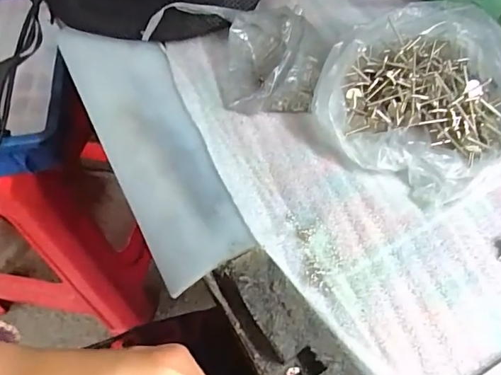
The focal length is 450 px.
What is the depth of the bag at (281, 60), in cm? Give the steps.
Opposite edges: (222, 63), (323, 62)
Physical span ≈ 9.9 cm
Span in pixels = √((323 − 222)² + (63 − 62)²) = 101 px
Distance from the camera = focal length × physical span ÷ span in pixels = 450 × 9.9 ÷ 101 = 44.1 cm
